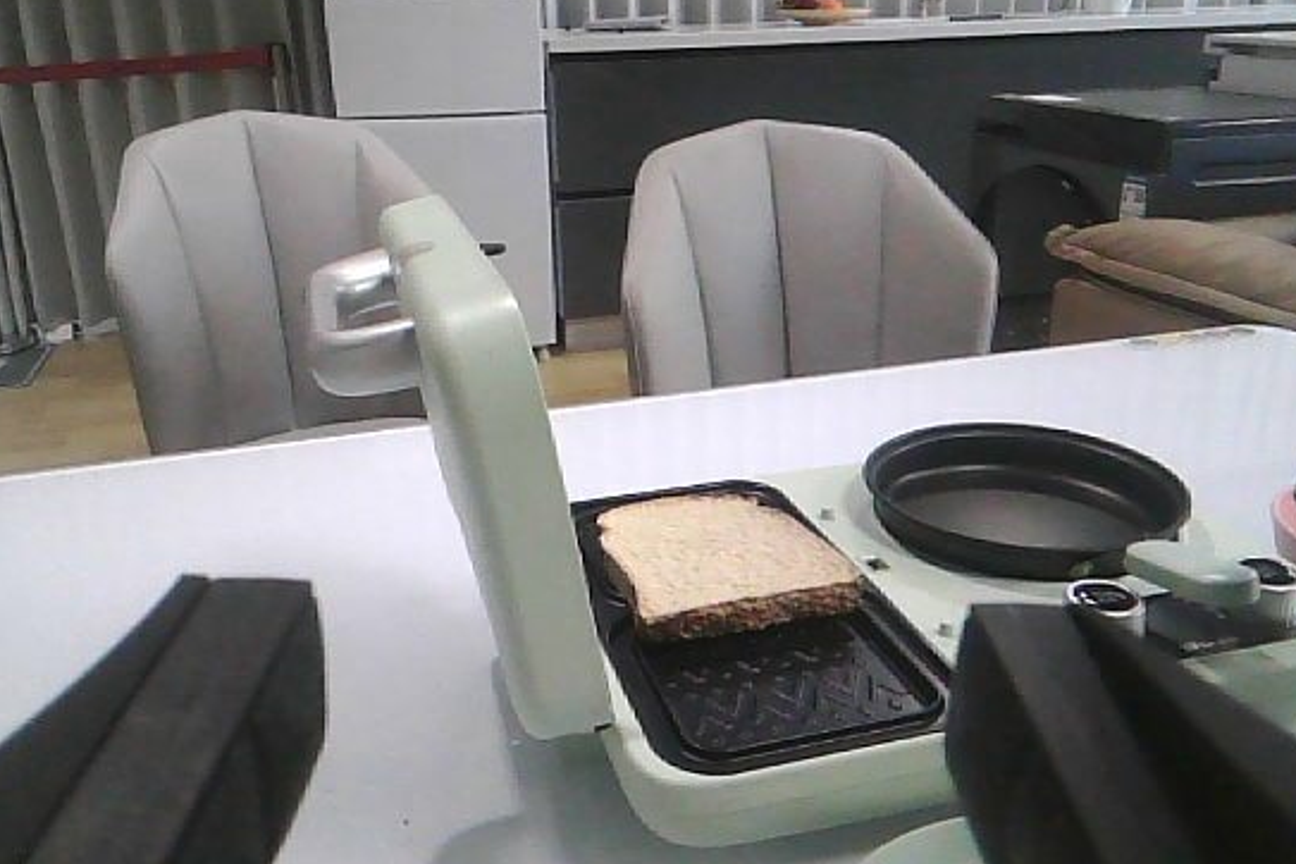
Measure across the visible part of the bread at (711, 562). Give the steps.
True span ~ 10.8 cm
Edge pixels: (611, 575), (834, 547)
Span in pixels = sqrt((834 - 611)**2 + (575 - 547)**2) = 225 px
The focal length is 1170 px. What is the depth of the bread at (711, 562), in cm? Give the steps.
Distance = focal length * true span / span in pixels = 1170 * 10.8 / 225 = 56.2 cm
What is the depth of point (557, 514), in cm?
37.6
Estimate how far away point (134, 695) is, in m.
0.086
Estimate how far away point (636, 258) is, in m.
1.391
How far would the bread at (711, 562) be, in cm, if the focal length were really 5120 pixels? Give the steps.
Distance = focal length * true span / span in pixels = 5120 * 10.8 / 225 = 245.8 cm
